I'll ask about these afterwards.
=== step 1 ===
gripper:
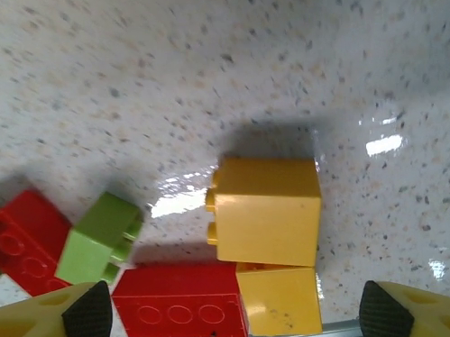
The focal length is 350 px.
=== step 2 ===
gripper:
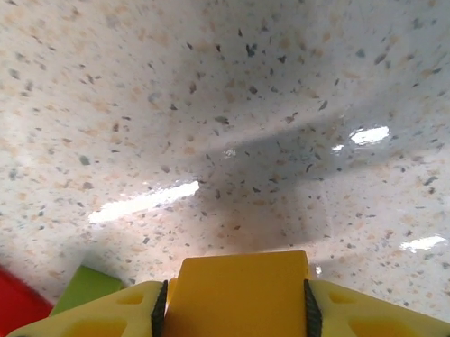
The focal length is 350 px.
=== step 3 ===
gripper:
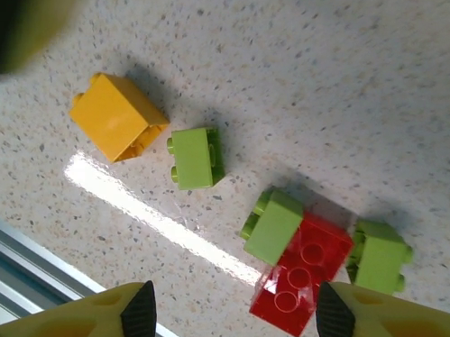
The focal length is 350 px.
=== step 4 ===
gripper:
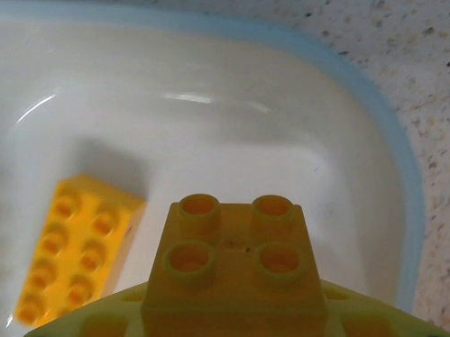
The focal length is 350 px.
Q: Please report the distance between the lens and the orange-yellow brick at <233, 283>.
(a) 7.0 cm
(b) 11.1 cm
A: a
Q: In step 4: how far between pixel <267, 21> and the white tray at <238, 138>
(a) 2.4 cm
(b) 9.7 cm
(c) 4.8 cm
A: c
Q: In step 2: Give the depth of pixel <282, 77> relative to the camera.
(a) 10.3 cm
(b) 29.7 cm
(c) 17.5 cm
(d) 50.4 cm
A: a
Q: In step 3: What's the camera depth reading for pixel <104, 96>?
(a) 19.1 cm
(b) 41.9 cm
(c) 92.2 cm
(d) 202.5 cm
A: a
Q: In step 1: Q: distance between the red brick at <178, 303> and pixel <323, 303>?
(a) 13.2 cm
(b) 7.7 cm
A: b
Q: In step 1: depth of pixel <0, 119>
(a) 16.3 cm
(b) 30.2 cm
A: a
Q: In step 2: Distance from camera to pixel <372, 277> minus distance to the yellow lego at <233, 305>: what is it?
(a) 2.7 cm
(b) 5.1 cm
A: b
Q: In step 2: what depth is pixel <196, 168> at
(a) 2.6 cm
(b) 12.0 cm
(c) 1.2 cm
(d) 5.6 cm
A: b
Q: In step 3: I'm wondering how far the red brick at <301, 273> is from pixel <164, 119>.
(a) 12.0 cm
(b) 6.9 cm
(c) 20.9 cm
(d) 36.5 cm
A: a
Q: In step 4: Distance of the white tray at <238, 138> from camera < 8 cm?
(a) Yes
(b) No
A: b
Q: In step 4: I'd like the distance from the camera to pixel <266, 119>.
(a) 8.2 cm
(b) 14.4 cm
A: b
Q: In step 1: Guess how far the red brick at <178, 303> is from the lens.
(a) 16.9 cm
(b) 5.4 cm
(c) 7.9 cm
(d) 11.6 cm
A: a
